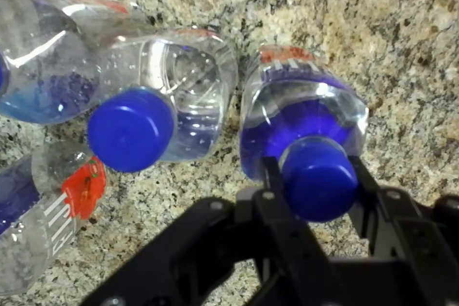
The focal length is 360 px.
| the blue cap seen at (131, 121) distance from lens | 13.0 centimetres |
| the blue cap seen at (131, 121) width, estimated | 2.8 centimetres |
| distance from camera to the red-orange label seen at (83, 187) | 28.7 centimetres |
